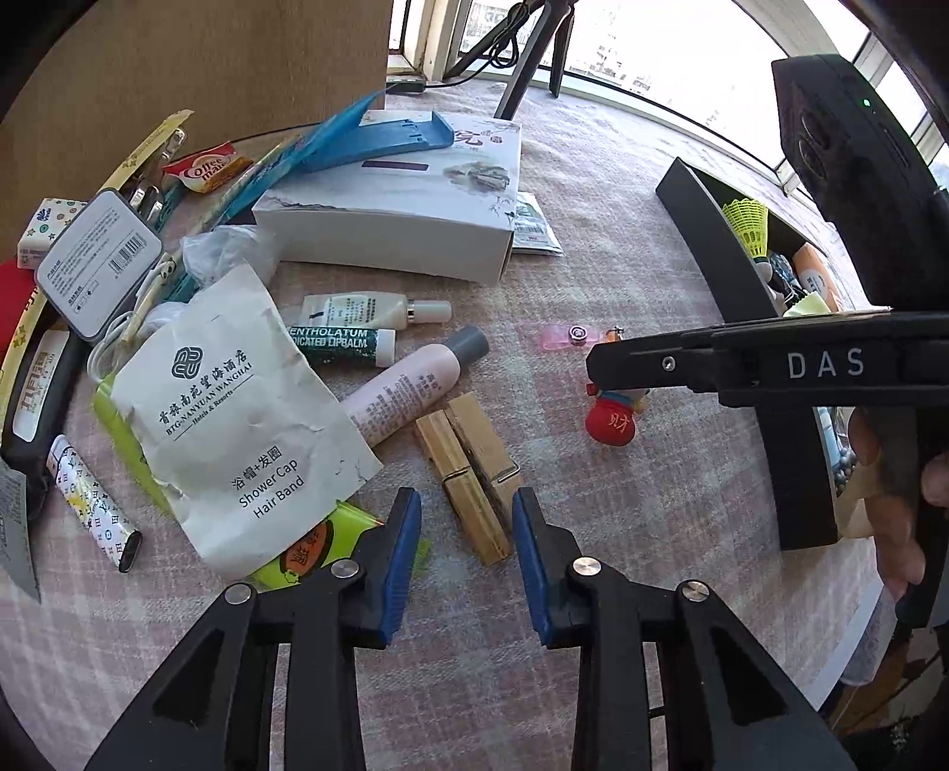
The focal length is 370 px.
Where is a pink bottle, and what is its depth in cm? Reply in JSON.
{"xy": [410, 386], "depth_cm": 12.9}
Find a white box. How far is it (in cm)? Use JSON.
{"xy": [410, 226], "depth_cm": 13.6}
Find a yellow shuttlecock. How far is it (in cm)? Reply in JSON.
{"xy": [751, 229], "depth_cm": 23.6}
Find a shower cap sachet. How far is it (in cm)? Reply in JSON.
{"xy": [238, 416], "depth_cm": 10.2}
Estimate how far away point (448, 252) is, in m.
0.148
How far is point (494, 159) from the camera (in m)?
0.153
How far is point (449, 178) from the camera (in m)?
0.142
